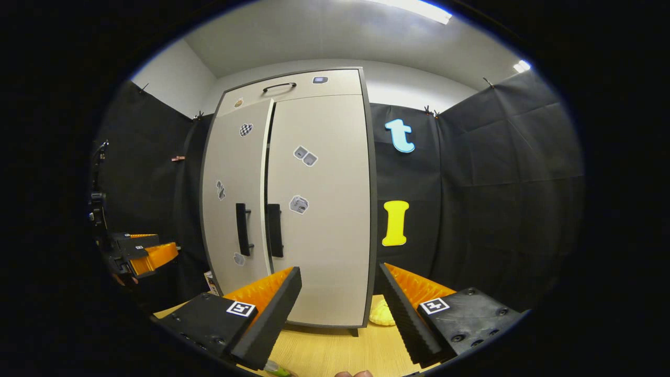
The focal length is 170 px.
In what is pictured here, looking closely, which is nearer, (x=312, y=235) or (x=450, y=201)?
(x=312, y=235)

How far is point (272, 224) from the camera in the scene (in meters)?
0.36

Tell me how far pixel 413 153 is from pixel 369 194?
846 mm

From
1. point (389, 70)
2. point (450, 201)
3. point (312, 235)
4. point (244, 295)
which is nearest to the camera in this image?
point (244, 295)

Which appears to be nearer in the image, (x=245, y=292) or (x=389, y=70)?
(x=245, y=292)

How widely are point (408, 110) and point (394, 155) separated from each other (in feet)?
1.59

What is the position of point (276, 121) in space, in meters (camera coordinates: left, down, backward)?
(0.164, -0.221, -0.398)

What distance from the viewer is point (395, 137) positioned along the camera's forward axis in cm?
103.5

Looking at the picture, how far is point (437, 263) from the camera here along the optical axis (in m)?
0.96

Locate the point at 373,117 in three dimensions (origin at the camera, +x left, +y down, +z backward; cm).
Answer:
(-26.3, -60.0, -105.2)

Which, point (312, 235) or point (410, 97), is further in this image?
point (410, 97)

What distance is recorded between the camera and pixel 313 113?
0.40 metres

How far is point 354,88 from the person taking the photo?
42.1 centimetres

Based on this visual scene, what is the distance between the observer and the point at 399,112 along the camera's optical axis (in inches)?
42.29

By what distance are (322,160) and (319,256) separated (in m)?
0.27

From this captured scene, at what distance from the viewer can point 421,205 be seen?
101.8 centimetres

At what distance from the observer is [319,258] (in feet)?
1.26

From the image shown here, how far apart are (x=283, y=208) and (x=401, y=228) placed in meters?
0.86

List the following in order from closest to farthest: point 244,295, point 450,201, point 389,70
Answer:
point 244,295
point 450,201
point 389,70

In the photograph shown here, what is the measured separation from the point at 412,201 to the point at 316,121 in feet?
2.87

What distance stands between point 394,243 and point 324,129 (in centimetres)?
91.9

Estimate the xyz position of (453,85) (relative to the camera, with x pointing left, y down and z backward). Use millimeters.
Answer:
(-1310, -1361, -1149)

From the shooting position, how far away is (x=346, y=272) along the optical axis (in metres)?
0.39
